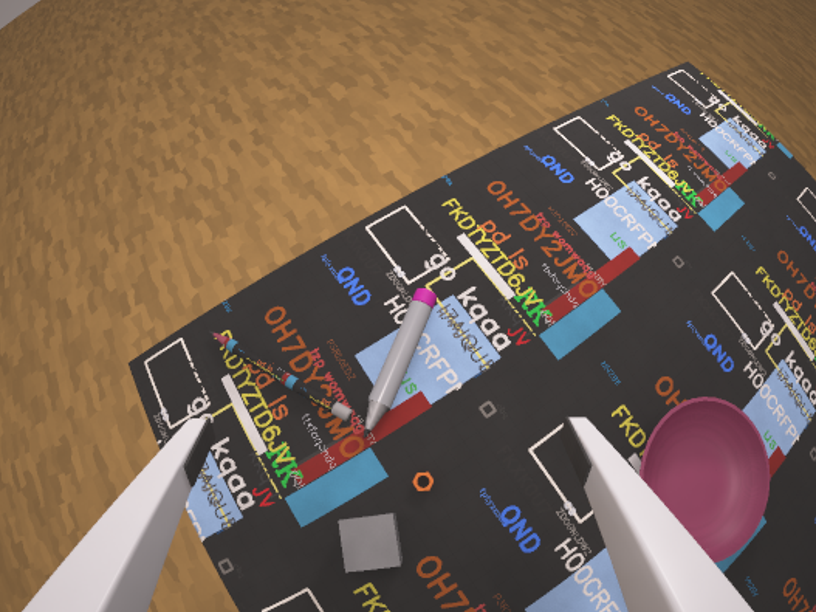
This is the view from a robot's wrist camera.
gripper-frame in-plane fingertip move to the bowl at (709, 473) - right by 0.25 meters, then down by 0.14 meters
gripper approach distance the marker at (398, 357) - 0.18 meters
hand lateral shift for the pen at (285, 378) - left by 0.07 meters
